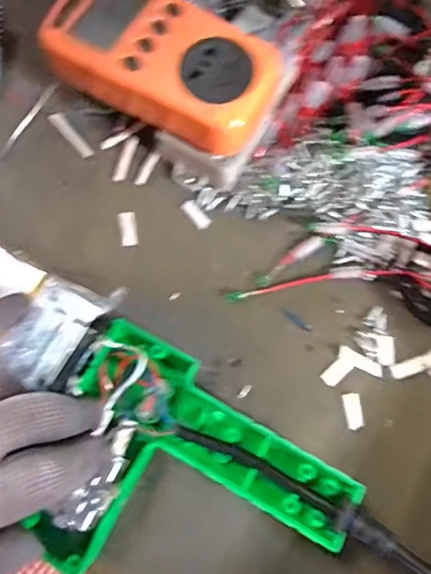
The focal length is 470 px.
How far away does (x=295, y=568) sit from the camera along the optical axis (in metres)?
0.26

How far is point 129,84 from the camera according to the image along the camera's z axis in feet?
0.81

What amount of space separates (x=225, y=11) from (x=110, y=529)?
318mm

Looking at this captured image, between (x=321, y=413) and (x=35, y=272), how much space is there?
0.18 m

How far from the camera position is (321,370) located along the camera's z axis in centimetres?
28.2

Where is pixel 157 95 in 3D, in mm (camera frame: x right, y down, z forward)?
(-31, -104, 249)

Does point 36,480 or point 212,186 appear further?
point 212,186

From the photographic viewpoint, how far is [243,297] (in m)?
0.29

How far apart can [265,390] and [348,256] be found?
9.8cm

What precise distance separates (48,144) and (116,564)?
253mm

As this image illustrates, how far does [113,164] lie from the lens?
30.6 centimetres

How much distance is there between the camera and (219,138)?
9.88 inches

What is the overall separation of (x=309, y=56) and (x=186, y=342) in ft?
0.63

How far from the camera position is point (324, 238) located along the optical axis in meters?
0.29

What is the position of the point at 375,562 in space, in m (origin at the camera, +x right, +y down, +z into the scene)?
(0.084, 0.144, 0.256)

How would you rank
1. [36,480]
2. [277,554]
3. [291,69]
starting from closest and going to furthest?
[36,480]
[277,554]
[291,69]

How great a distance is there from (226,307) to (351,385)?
0.281ft

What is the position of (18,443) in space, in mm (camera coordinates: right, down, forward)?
(-79, 63, 192)

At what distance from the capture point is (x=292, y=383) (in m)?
0.28

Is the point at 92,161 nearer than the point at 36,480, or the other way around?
the point at 36,480

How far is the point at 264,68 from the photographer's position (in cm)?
24.7

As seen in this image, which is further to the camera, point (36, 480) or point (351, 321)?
point (351, 321)

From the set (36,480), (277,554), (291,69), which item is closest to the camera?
(36,480)
